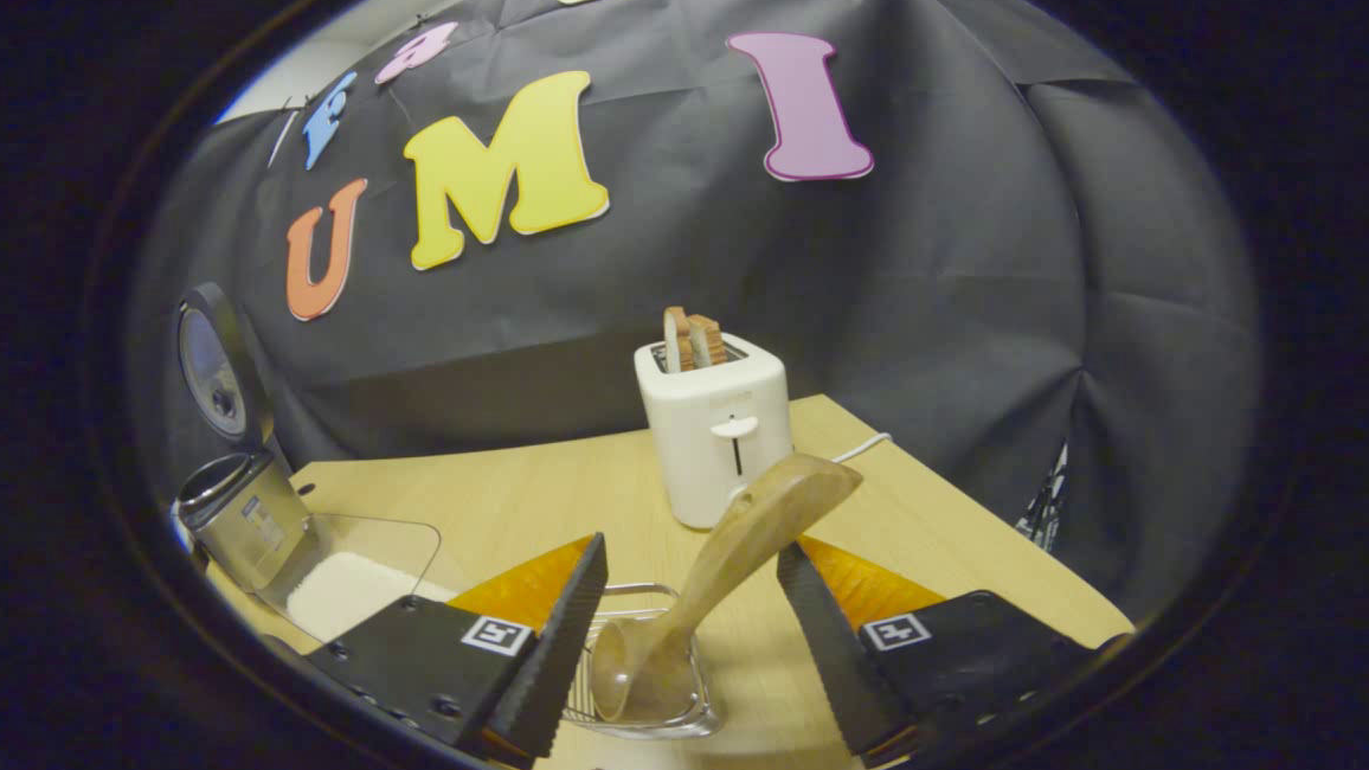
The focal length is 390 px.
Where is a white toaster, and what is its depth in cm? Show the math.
Location: (713, 421)
Opposite edges: (653, 442), (788, 408)
Span in the image = sqrt((788 - 653)^2 + (442 - 408)^2) = 139 px
True span ≈ 12.0 cm
Distance = focal length * true span / span in the image = 390 * 12.0 / 139 = 33.7 cm
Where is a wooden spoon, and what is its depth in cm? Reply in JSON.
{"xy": [751, 527], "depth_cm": 10.8}
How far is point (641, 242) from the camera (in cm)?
46.3
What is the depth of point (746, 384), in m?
0.31
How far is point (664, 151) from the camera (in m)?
0.41
